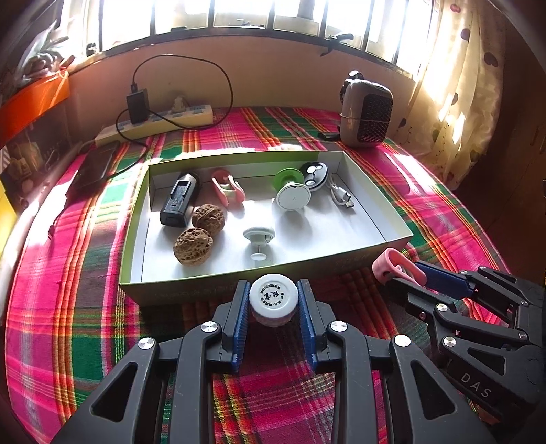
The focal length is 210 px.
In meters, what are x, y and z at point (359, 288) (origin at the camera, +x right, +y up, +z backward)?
(0.074, -0.056, -0.165)

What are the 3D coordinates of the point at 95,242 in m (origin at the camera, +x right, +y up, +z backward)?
(-0.187, -0.019, -0.165)

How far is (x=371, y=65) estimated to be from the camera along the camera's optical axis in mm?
456

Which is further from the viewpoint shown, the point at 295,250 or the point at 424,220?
the point at 424,220

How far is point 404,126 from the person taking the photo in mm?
629

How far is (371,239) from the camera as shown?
0.669ft

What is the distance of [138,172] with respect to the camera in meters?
0.250

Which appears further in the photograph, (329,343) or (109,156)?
(109,156)

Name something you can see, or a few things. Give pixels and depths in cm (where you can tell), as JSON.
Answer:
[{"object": "black-and-white fob", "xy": [315, 173], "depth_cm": 23.9}, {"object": "white USB cable", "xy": [339, 194]}, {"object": "power strip", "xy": [162, 123], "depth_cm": 33.8}, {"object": "black charger", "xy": [179, 199], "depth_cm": 18.6}, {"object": "grey heater", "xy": [367, 113], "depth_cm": 31.0}, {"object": "small white hook", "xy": [259, 238], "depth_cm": 16.9}]

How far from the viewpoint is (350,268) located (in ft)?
0.556

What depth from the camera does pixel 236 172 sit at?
0.241 meters

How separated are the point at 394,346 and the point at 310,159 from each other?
9.19 inches

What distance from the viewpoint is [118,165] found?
10.31 inches

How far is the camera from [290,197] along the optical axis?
8.09 inches

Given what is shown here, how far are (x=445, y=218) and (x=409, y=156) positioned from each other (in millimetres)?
218

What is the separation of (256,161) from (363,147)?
0.257 metres

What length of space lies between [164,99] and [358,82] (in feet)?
1.403

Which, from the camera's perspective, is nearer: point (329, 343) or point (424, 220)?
point (329, 343)
